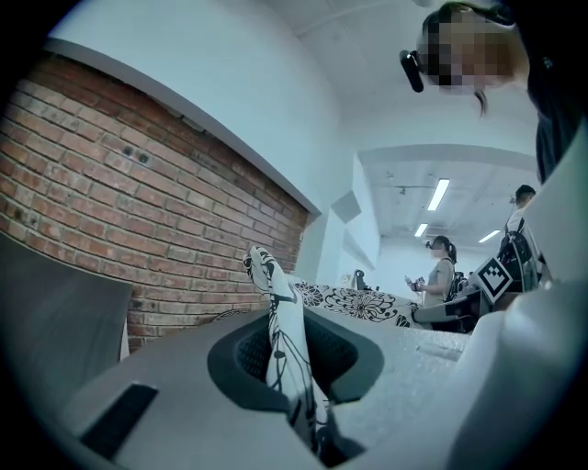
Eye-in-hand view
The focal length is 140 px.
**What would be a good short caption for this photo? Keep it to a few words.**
Patterned fabric at a robot gripper

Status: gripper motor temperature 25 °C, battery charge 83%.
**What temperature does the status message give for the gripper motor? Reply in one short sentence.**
The gripper motor temperature is 25 °C.

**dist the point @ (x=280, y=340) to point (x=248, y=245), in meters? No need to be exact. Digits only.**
0.51

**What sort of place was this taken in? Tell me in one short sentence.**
It was taken in a bright indoor room with white walls and a section of brick wall.

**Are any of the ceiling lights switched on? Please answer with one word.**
Yes

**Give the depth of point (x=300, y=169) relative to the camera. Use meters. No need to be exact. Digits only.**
0.67

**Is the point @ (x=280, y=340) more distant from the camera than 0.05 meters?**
yep

